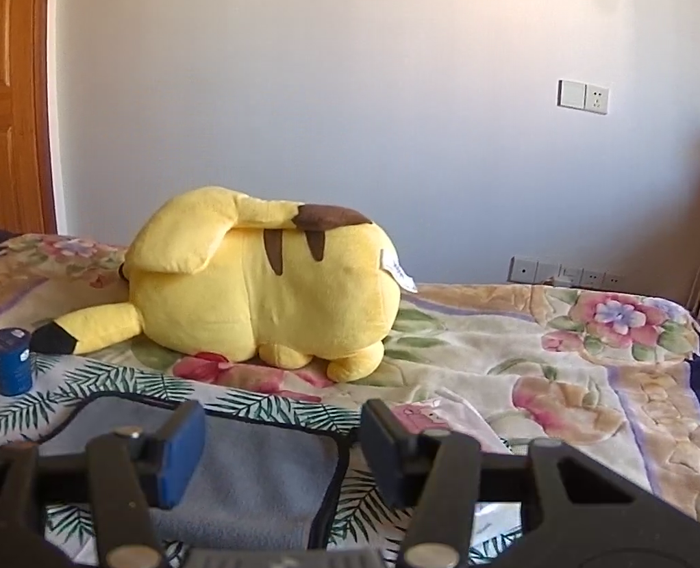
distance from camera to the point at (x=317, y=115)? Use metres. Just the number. 1.54
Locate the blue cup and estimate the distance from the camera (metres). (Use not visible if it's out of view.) (x=9, y=363), 0.47 meters
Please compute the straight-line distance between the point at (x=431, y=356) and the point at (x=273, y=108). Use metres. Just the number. 1.13
